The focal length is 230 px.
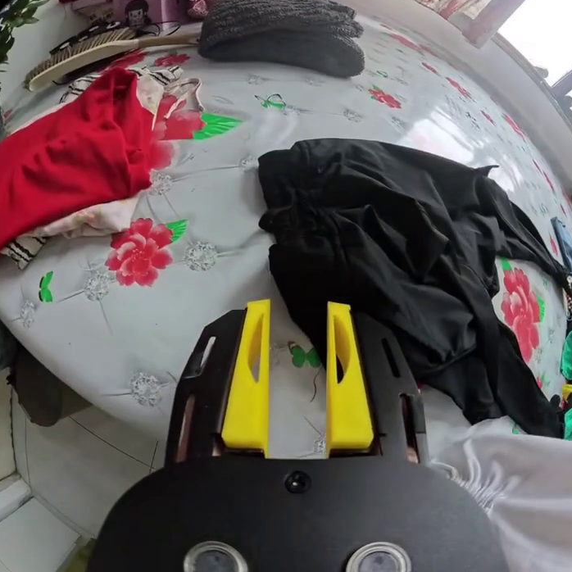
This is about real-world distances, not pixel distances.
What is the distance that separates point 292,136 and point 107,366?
29.5 centimetres

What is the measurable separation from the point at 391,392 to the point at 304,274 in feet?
0.38

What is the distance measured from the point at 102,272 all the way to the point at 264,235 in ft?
0.49

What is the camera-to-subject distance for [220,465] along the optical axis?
46mm

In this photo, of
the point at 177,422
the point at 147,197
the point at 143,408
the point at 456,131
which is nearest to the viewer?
the point at 177,422

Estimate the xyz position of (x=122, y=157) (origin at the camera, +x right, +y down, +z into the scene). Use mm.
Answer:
(-143, -112, 154)

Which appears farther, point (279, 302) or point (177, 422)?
point (279, 302)

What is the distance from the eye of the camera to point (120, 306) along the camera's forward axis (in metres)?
0.16

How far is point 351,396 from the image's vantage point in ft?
0.23

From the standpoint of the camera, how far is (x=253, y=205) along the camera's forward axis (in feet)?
0.68

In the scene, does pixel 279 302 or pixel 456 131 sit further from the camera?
pixel 456 131

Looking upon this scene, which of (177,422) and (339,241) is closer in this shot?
(177,422)

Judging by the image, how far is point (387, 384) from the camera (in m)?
0.07

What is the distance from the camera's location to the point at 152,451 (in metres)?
0.14

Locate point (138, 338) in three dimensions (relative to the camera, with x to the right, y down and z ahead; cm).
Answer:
(-11.5, 3.9, 15.6)

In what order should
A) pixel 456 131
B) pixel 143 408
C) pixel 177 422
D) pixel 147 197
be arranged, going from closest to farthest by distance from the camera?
pixel 177 422
pixel 143 408
pixel 147 197
pixel 456 131

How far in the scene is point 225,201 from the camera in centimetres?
20.4

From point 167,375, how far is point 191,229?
0.12m

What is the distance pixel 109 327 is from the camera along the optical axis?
0.15 m

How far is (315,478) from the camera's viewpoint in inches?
1.68

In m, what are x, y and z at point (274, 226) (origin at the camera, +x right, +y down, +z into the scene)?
(-0.010, -0.053, 0.200)

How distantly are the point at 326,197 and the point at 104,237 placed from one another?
21.0 cm

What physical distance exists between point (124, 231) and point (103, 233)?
0.78 inches
